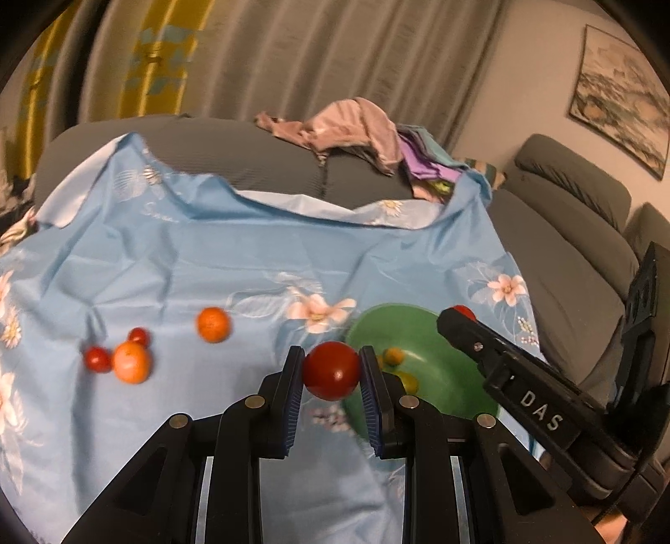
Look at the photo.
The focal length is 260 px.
Compared to the green bowl @ column 440, row 384, how much farther from the lens is the grey sofa seat @ column 260, row 154 (millimeters)?
176 mm
Need the camera-distance difference: the point at column 166, row 353 minus the red tomato @ column 331, row 370. Give it in millimeters.
139 mm
Is the point at column 390, row 315 further away from the camera than the blue flowered cloth @ column 209, row 260? (yes/no)
no
Any idea how far the green bowl @ column 440, row 384 is from the point at column 390, row 315 (millimeters)?
130 mm
I'm checking: the point at column 307, row 65 further than 500 mm from the camera? (yes/no)
yes
Looking at this photo, is the point at column 479, row 350 or the point at column 180, row 407 farther from where the picture was taken?
the point at column 180, row 407
